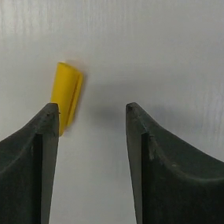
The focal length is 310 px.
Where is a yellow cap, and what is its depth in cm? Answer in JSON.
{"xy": [67, 91], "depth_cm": 16.4}
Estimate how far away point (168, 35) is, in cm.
15.7
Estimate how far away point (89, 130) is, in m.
0.176
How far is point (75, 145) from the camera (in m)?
0.179
